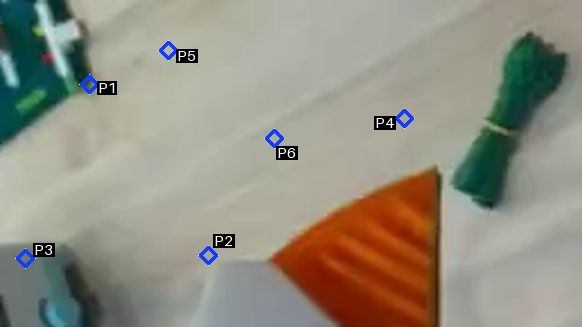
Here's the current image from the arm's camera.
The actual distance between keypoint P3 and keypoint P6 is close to 20.9 centimetres.
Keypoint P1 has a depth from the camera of 66.0 centimetres.
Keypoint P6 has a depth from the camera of 55.9 centimetres.
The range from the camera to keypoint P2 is 58.8 centimetres.
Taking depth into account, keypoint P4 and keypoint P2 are 17.7 centimetres apart.
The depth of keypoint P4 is 50.3 centimetres.
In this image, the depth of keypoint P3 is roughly 63.2 centimetres.
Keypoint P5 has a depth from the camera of 61.6 centimetres.
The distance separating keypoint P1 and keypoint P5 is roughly 8.1 centimetres.
